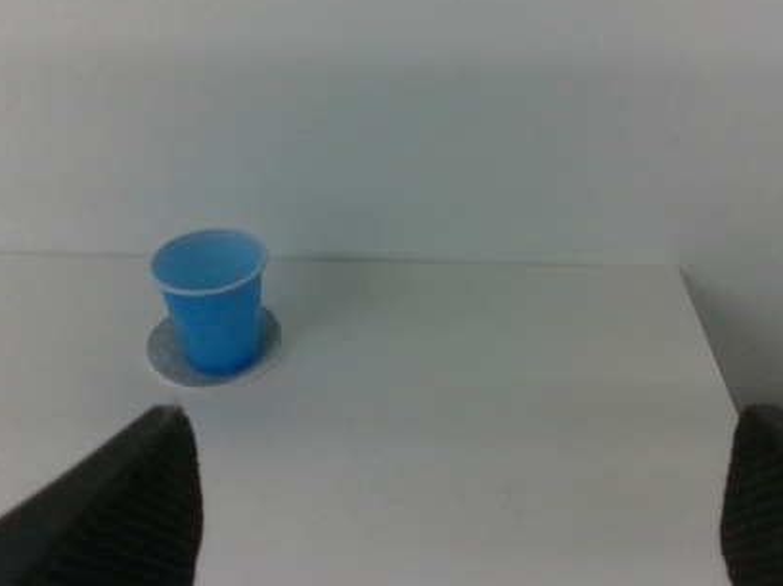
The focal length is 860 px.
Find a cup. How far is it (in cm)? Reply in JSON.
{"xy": [209, 263], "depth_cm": 57.1}
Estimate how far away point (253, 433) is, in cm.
53.8
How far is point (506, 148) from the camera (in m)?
0.633
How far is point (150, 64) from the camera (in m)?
0.600
